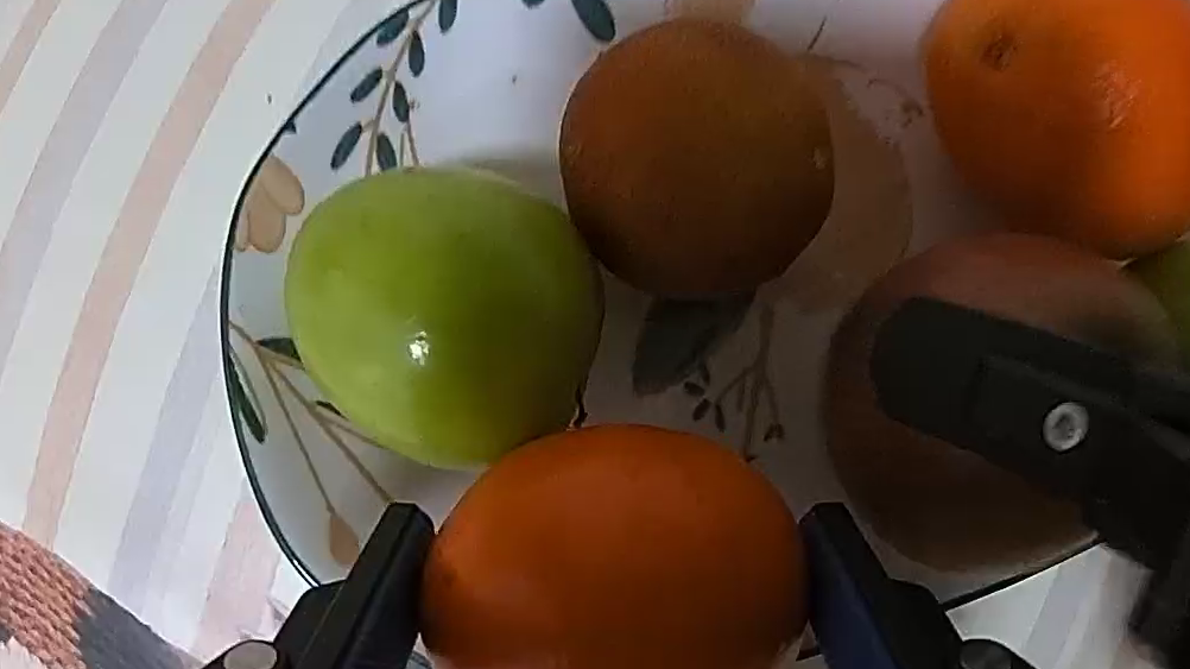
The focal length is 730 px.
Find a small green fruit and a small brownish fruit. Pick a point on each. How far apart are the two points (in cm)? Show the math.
Small green fruit: at (443, 307), depth ≈ 11.4 cm
Small brownish fruit: at (695, 136), depth ≈ 11.8 cm
Offset across the image ≈ 5.0 cm
Depth offset = 11.8 − 11.4 = 0.4 cm
Distance = √(offset across the image² + depth offset²) = √(5.0² + 0.4²) = 5.0 cm
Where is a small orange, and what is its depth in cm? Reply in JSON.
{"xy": [615, 581], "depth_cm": 9.0}
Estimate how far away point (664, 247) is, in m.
0.12
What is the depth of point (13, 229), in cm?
15.6
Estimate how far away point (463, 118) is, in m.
0.16
